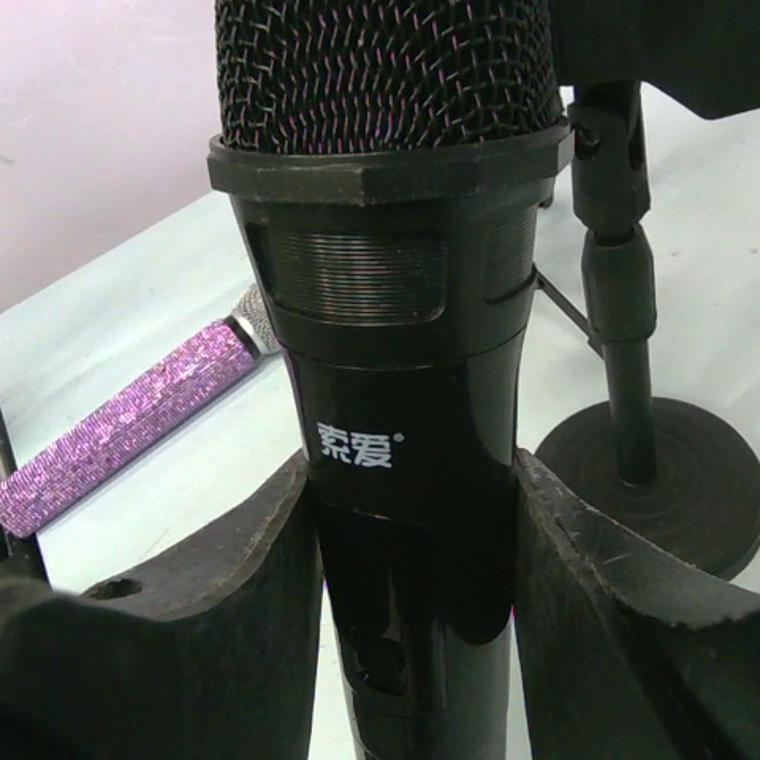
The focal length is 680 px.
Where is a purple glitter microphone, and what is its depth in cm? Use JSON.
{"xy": [225, 349], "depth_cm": 45.8}
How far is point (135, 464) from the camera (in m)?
0.449
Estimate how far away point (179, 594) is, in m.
0.071
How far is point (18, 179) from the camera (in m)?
0.686
